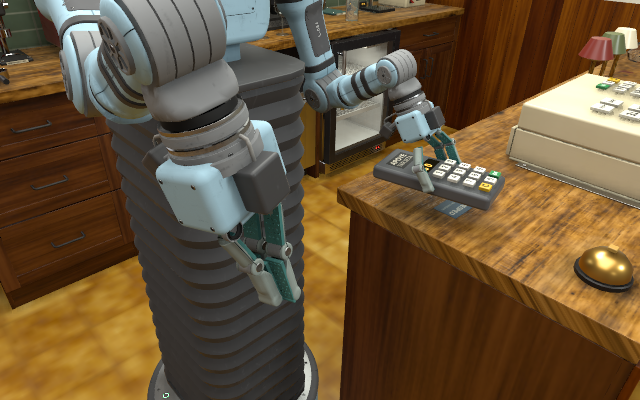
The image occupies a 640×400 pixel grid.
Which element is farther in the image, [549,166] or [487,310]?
[549,166]

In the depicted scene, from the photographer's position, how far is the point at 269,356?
3.739 feet

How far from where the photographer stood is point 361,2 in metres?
3.16

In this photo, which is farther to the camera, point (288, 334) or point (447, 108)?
point (447, 108)

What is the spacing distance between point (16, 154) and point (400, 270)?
1.51 metres

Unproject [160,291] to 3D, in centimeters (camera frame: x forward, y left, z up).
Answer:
(110.0, 38.1, -21.9)

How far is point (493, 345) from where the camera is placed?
86.1 cm

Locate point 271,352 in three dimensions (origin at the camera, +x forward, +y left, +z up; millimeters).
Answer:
(1143, 120, -379)

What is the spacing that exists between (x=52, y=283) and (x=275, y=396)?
1.32 m

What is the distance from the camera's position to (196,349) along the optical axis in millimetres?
1035

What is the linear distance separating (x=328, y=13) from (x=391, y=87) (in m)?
2.32

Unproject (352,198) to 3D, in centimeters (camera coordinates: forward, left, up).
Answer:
(101.1, -7.1, 0.3)

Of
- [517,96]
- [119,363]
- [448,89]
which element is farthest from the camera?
[448,89]

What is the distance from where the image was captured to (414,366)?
3.466 feet

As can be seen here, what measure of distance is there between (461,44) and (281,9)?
2.83 metres

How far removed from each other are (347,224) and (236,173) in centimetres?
221.5

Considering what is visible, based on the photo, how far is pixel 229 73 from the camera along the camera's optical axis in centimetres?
30.9

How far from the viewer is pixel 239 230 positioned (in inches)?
13.37

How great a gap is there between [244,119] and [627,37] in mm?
1726

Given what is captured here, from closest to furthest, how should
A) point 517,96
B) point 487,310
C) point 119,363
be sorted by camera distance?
1. point 487,310
2. point 119,363
3. point 517,96

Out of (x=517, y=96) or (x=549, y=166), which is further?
(x=517, y=96)

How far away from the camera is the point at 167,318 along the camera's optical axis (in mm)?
1115

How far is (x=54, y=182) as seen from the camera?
6.017 ft
